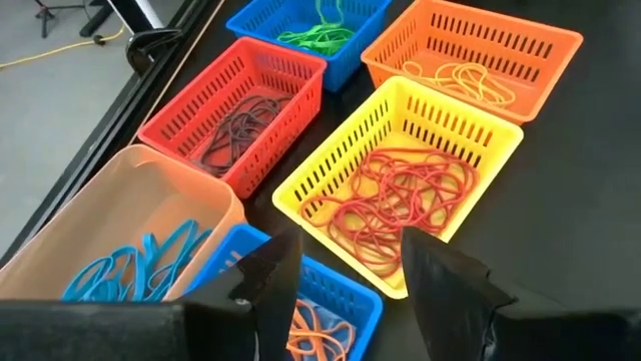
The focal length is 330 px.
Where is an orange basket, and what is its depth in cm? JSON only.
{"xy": [471, 55], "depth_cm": 33.5}
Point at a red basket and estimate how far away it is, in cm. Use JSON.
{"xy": [235, 110], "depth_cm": 36.0}
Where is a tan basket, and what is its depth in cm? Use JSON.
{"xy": [131, 217], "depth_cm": 29.4}
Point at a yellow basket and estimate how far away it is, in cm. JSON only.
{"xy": [402, 191], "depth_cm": 27.6}
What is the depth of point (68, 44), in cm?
216.6
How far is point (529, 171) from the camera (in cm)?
27.1
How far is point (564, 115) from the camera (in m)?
0.294
